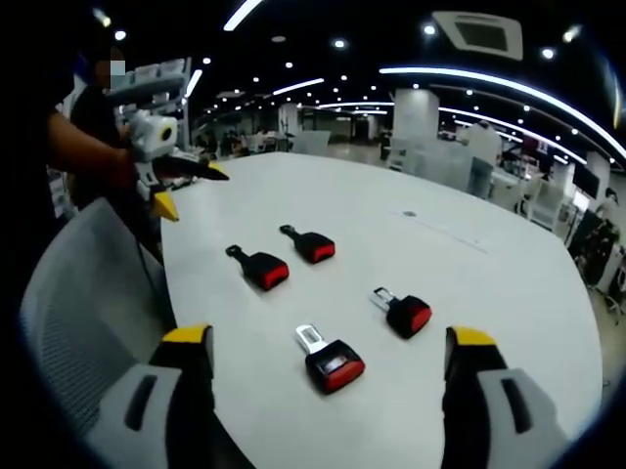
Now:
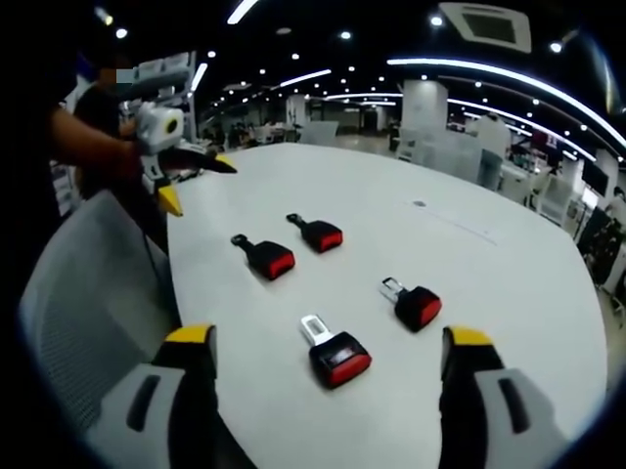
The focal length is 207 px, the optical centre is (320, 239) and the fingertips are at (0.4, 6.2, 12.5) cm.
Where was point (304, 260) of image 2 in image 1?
[298, 271]
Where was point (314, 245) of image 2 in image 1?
[307, 256]
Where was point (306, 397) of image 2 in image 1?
[302, 402]
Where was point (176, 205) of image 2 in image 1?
[172, 210]
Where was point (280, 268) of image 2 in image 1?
[274, 279]
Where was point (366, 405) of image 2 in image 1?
[361, 411]
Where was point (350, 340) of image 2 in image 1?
[344, 348]
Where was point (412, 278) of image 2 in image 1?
[403, 286]
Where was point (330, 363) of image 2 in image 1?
[325, 370]
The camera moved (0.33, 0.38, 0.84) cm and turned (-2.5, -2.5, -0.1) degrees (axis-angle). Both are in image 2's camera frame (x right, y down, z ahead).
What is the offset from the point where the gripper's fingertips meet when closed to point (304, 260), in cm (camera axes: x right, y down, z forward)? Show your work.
Same point in image 1: (298, 271)
Lens distortion: small
With the camera's turn undone = (298, 271) rotated by (2.5, 2.5, 0.1) degrees = (307, 262)
Disparity in x = 307 − 304 = 3 px, too small to triangulate
Depth ≈ 33.2 cm
Right of the camera = (x − centre x) × depth ÷ focal length = (304 − 320) × 33.2 ÷ 207 = -2.6 cm
Down from the camera = (y − centre y) × depth ÷ focal length = (260 − 239) × 33.2 ÷ 207 = 3.4 cm
Offset = (right, down, depth) − fingertips = (-2.6, 3.4, 33.2) − (0.4, 6.2, 12.5) = (-3.0, -2.8, 20.7) cm
Between the fingers? no
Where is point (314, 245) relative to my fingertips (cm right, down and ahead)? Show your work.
Same point in image 1: (307, 256)
Lens distortion: small
With the camera's turn undone = (307, 256) rotated by (2.5, 2.5, 0.1) degrees = (316, 247)
Disparity in x = 316 − 314 = 2 px, too small to triangulate
Depth ≈ 35.3 cm
Right of the camera = (x − centre x) × depth ÷ focal length = (314 − 320) × 35.3 ÷ 207 = -1.0 cm
Down from the camera = (y − centre y) × depth ÷ focal length = (245 − 239) × 35.3 ÷ 207 = 1.0 cm
Offset = (right, down, depth) − fingertips = (-1.0, 1.0, 35.3) − (0.4, 6.2, 12.5) = (-1.4, -5.2, 22.8) cm
Between the fingers? no
